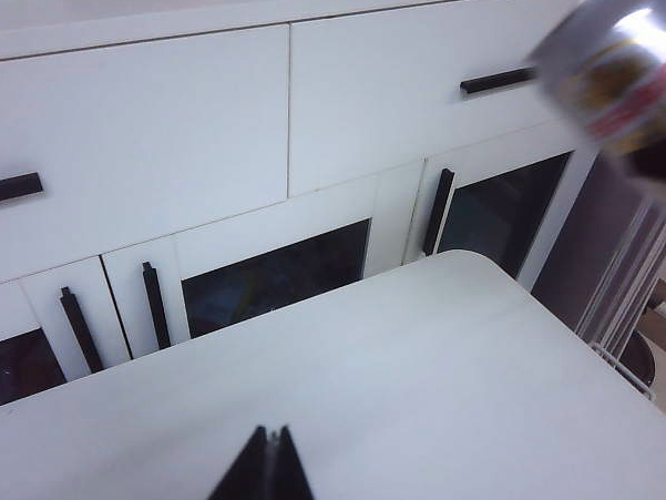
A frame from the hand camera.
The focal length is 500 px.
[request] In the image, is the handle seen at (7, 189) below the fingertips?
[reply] No.
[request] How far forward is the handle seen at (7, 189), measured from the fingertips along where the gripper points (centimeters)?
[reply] Looks like 29.1 cm.
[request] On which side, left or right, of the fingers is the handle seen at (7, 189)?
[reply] Left for the handle seen at (7, 189).
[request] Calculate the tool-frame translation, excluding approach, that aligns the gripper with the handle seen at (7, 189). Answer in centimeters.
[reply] You'd move 23.3 cm to the left and 7.2 cm down.
